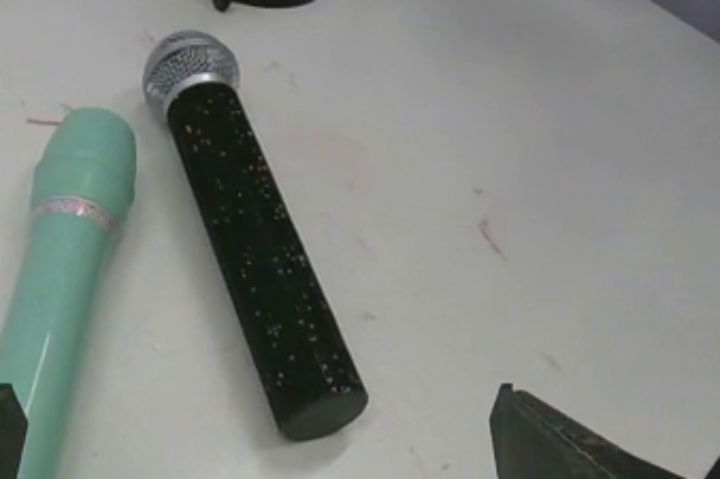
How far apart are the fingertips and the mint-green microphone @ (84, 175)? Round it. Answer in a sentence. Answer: That's about 10 inches.
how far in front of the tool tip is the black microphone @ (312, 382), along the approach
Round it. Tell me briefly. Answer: Something like 4 inches.
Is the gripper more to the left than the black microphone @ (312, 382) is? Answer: yes
